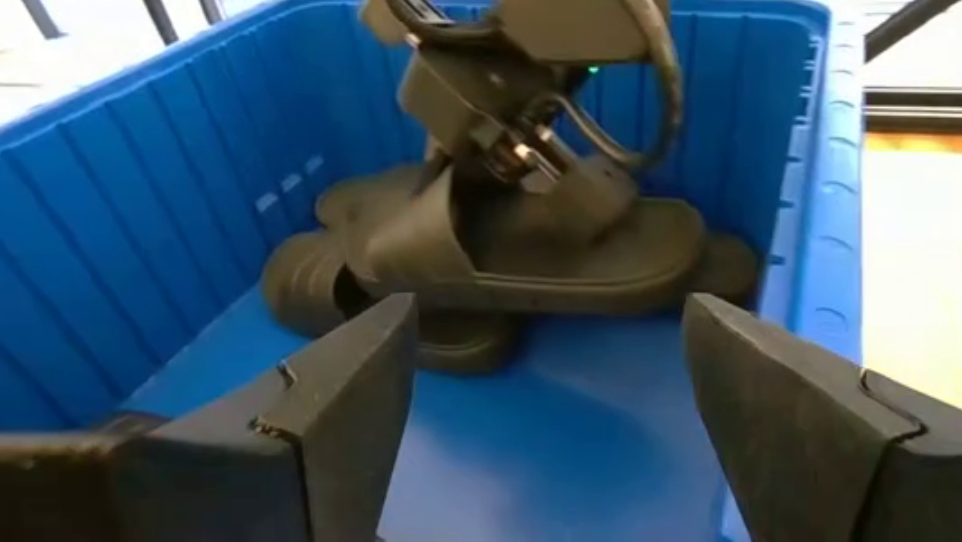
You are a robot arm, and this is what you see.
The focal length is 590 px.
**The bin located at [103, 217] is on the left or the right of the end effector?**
left

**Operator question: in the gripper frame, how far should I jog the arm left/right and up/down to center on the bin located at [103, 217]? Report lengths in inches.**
9.6 to the left, 2.3 down

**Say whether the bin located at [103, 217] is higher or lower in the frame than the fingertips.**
higher

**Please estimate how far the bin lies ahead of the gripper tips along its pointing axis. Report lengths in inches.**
8.9

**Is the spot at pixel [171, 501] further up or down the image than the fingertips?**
down

